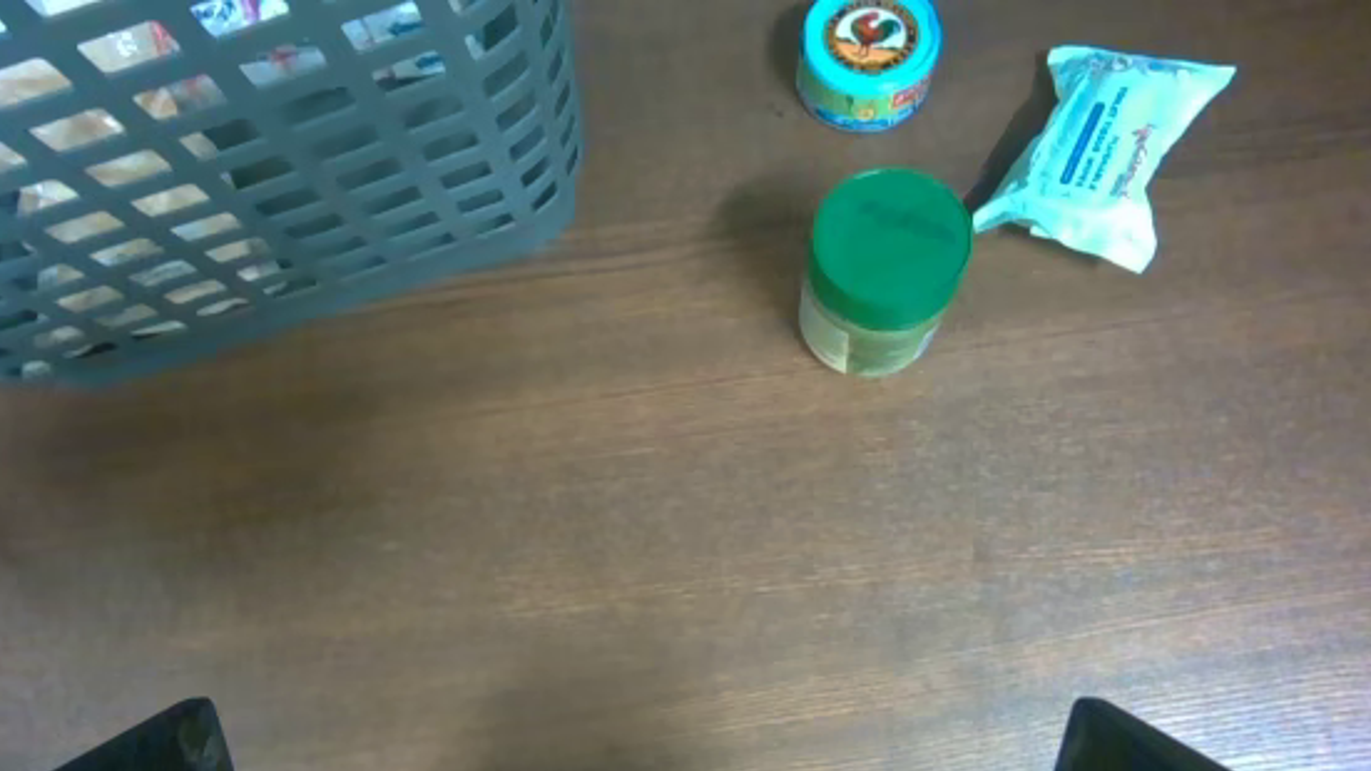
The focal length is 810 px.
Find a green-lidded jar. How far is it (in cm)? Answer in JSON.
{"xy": [889, 244], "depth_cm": 33.5}
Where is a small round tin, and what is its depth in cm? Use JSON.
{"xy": [872, 38], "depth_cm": 42.6}
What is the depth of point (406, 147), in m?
0.328
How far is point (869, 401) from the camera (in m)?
0.403
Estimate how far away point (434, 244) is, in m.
0.418
